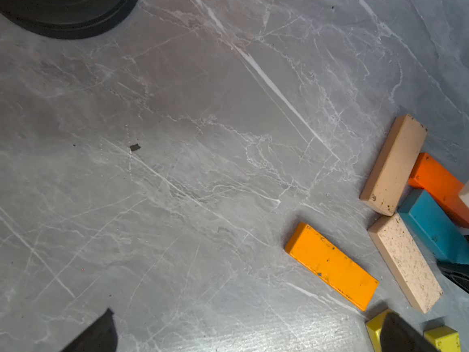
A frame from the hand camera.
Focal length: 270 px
How long is the orange-yellow block at (309, 247) please (cm)? Answer in a sentence.

From one end to the other, the orange-yellow block at (309, 247) is roughly 8.8 centimeters.

Wider than 4 centimeters? I mean the orange-yellow block at (309, 247). Reply YES or NO.

NO

Who's farther from the camera here, the orange-yellow block at (309, 247) or the orange block at (430, 176)? Answer in a sentence.

Of the orange-yellow block at (309, 247) and the orange block at (430, 176), the one sitting further away is the orange block.

